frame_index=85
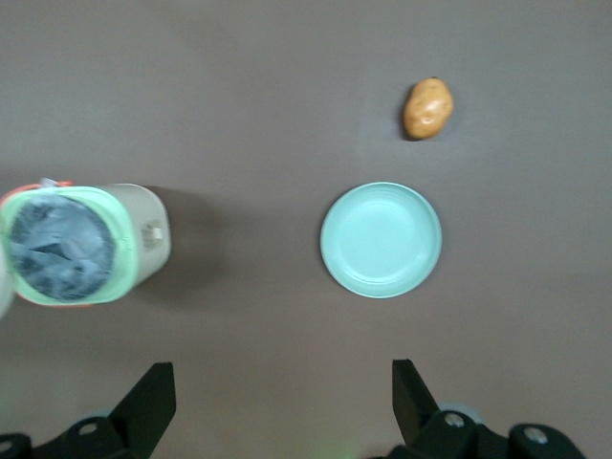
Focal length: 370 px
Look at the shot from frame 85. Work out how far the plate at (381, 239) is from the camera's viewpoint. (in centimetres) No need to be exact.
about 63 centimeters
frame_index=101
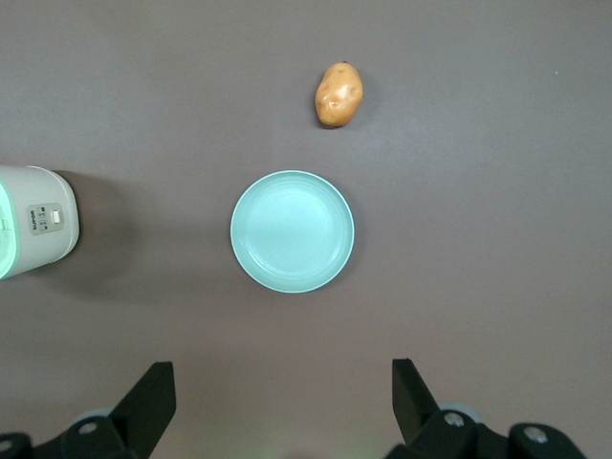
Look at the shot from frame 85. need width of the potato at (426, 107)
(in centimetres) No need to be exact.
about 7 centimeters
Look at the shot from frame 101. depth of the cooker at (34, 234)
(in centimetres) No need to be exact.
about 51 centimeters
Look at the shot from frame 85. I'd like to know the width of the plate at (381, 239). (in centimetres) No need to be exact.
about 20 centimeters
